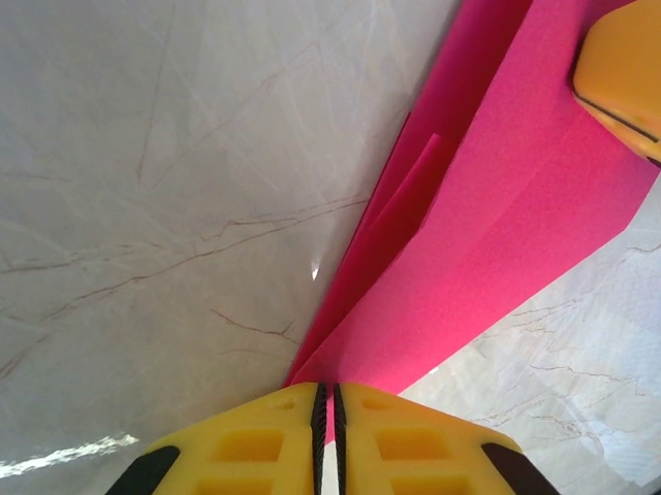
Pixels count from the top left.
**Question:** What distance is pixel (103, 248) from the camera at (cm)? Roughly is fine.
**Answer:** around 6 cm

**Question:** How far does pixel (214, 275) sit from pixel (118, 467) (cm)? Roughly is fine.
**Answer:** around 4 cm

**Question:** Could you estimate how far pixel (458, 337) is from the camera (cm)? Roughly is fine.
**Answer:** around 11 cm

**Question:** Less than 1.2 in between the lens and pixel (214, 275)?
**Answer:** no

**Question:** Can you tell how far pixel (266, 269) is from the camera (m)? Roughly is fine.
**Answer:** around 0.08 m

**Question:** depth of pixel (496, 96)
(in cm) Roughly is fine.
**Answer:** around 8 cm

